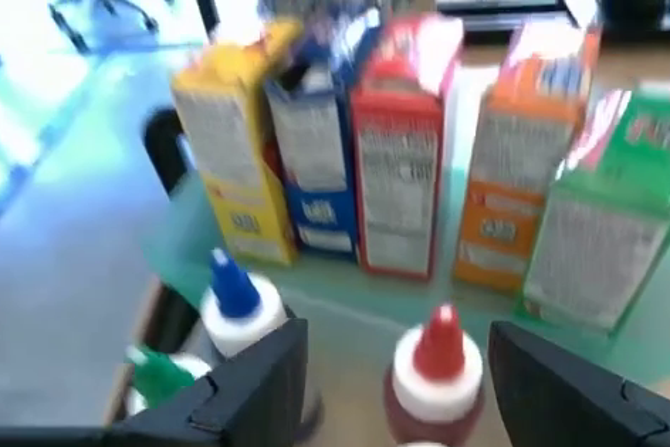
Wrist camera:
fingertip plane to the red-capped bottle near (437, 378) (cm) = 1.9
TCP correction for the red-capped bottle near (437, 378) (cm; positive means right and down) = +1.4, +2.3
